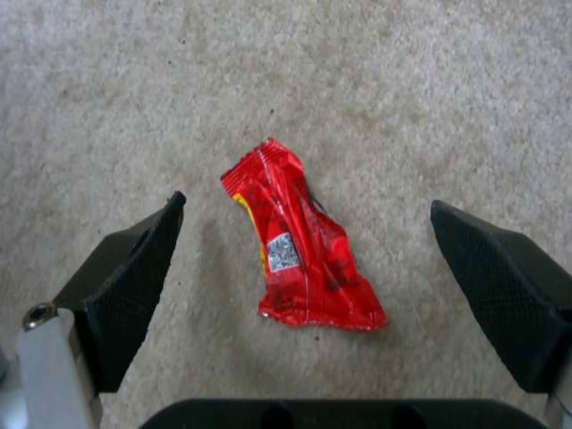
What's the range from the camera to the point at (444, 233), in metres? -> 0.114 m, roughly.
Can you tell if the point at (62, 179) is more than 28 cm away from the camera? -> no
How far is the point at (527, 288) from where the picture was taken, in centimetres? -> It's roughly 7.4 cm from the lens.
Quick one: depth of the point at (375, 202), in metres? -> 0.140 m.
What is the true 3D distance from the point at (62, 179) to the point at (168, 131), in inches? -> Somewhere around 2.2 in.
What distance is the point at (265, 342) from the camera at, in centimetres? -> 12.6 cm from the camera.
